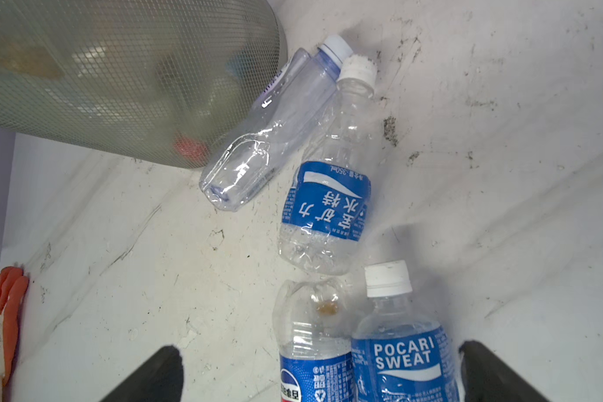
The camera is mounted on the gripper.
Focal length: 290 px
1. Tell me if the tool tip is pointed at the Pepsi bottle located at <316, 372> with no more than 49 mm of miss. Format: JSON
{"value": false}
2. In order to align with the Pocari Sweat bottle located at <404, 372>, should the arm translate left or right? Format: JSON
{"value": "right"}
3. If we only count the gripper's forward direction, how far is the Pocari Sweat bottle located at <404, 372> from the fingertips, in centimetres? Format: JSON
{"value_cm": 4.6}
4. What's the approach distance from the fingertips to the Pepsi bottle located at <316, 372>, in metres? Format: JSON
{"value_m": 0.063}
